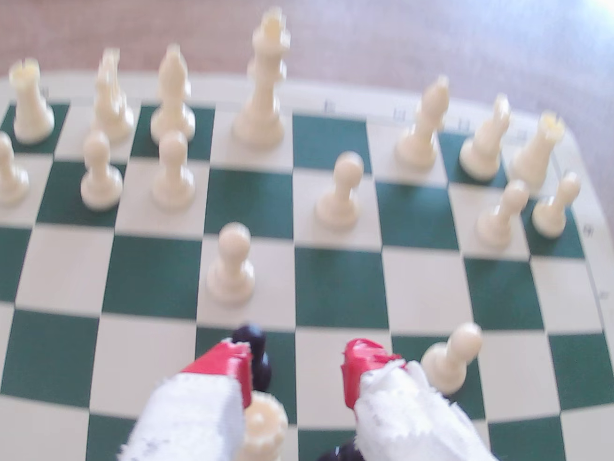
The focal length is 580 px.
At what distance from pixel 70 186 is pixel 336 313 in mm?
126

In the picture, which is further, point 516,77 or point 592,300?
point 516,77

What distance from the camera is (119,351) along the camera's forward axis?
0.647 feet

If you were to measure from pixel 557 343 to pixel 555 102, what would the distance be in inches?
6.94

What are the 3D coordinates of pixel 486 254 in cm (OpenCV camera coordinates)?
(8.0, 1.1, 24.9)

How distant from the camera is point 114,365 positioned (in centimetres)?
19.3

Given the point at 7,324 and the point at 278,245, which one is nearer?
the point at 7,324

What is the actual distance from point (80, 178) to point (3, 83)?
0.095 metres

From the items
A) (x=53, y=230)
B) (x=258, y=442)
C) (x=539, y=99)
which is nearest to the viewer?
(x=258, y=442)

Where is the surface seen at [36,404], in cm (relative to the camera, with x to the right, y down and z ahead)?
(-9.6, 6.2, 17.8)

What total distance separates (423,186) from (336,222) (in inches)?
2.00

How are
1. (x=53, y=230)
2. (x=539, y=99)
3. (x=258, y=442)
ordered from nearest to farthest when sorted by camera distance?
(x=258, y=442) < (x=53, y=230) < (x=539, y=99)

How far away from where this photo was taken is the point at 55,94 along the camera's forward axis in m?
0.268

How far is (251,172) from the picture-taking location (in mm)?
255

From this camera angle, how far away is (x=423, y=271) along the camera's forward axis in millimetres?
239

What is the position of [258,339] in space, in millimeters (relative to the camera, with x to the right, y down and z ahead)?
(-15, 34, 179)

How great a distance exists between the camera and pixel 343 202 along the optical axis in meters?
0.240

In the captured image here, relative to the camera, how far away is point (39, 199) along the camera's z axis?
22.9cm

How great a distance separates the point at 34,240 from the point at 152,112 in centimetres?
8.8

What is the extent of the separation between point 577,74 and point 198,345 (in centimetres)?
32.6

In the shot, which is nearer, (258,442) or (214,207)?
(258,442)

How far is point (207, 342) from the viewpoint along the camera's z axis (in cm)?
20.5

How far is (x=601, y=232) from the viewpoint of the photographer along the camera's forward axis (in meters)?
0.272
